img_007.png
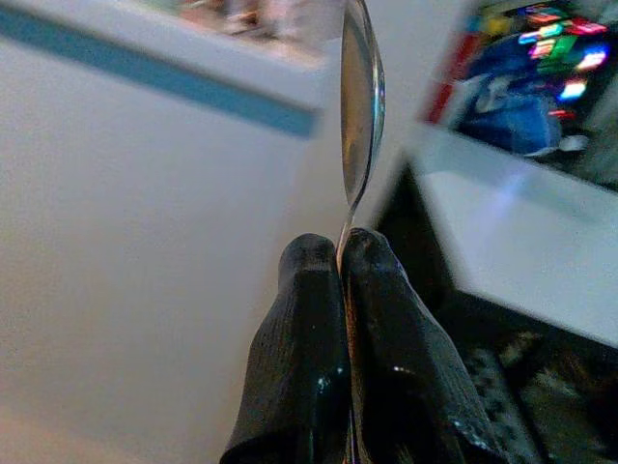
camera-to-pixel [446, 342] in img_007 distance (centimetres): 6.6
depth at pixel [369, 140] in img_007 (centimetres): 9.4
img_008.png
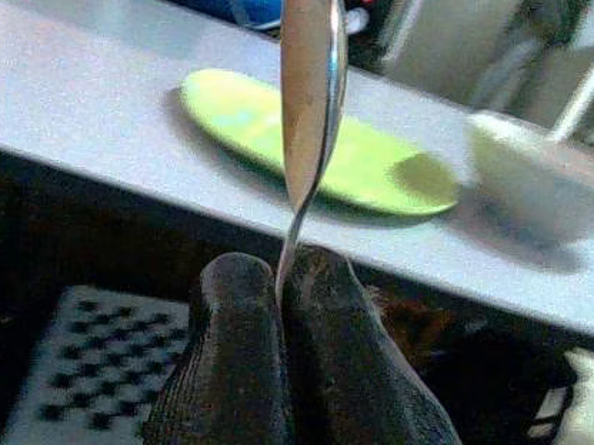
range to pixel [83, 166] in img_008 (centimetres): 31.5
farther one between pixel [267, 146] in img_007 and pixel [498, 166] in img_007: pixel [498, 166] in img_007
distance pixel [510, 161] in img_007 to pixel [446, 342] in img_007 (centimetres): 81.7
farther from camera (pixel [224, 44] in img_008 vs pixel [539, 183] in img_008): pixel [224, 44] in img_008
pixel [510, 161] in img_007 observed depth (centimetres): 77.4
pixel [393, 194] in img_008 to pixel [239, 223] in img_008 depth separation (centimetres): 14.5
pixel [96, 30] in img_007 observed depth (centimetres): 41.1
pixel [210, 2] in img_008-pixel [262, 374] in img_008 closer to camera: pixel [262, 374] in img_008
